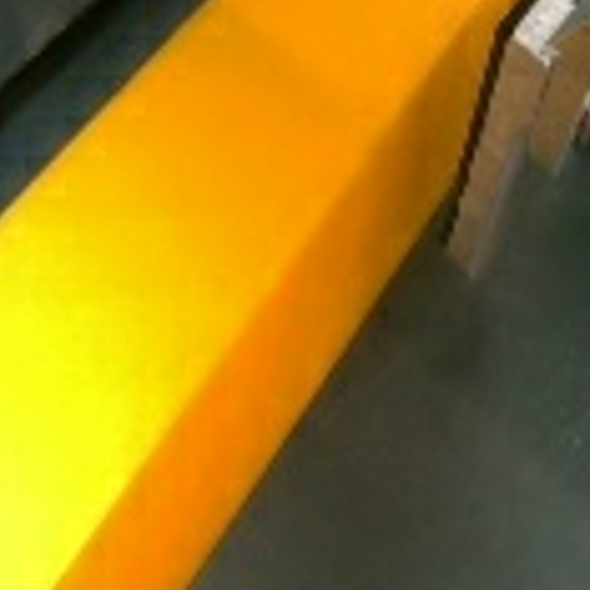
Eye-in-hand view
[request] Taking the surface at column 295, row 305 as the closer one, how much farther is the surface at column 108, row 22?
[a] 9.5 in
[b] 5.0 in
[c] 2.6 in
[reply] c
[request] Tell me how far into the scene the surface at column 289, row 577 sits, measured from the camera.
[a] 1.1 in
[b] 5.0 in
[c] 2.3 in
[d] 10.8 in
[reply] b
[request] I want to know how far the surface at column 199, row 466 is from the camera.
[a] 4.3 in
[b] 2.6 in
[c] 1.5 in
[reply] a
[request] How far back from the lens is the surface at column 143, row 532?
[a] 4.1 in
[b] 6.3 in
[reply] a
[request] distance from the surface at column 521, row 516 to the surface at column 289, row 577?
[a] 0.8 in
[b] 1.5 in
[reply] b
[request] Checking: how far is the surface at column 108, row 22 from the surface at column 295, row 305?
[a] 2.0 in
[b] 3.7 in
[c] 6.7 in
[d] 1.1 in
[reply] b
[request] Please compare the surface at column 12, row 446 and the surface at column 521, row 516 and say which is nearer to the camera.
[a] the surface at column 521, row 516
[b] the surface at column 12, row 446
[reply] b
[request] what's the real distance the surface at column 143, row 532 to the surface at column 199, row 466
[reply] 0.4 in
